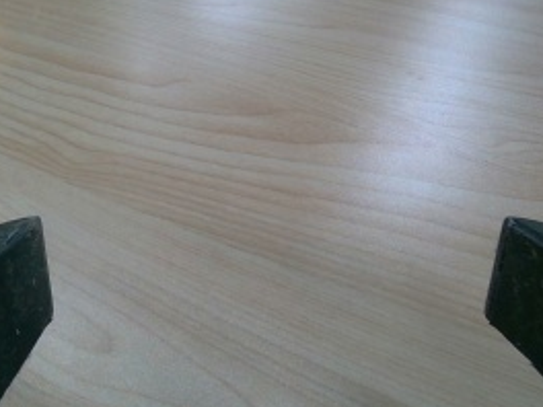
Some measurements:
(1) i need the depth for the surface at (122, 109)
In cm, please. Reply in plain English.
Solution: Measured from the camera, the surface at (122, 109) is 23.4 centimeters away.
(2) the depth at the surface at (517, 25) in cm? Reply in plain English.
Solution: The distance from the camera to the surface at (517, 25) is 32.2 centimeters.
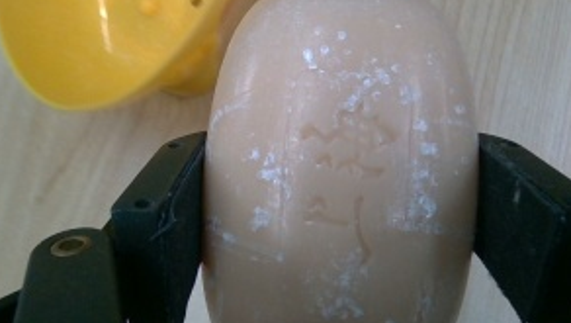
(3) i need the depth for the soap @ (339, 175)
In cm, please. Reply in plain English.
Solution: Measured from the camera, the soap @ (339, 175) is 7.3 centimeters away.
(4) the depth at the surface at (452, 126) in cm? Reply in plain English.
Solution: The distance from the camera to the surface at (452, 126) is 7.7 centimeters.
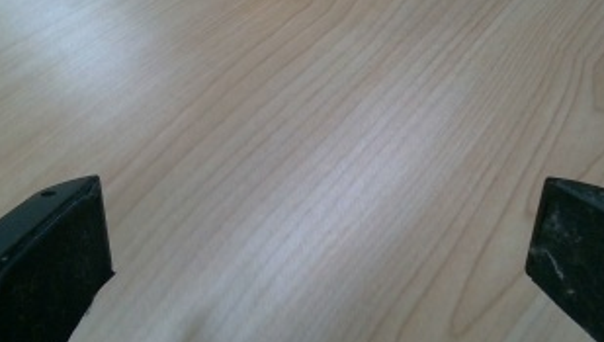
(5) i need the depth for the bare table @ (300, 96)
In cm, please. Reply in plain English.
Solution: Measured from the camera, the bare table @ (300, 96) is 17.6 centimeters away.
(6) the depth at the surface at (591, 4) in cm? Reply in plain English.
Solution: The distance from the camera to the surface at (591, 4) is 20.1 centimeters.
